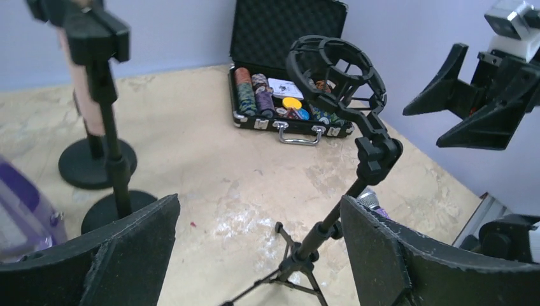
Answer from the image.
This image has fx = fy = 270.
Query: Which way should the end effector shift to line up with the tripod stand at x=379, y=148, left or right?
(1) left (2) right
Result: (2) right
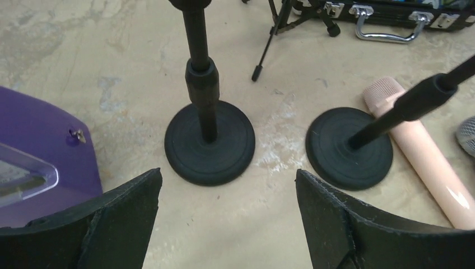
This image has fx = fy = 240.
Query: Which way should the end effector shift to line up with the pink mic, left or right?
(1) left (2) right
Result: (2) right
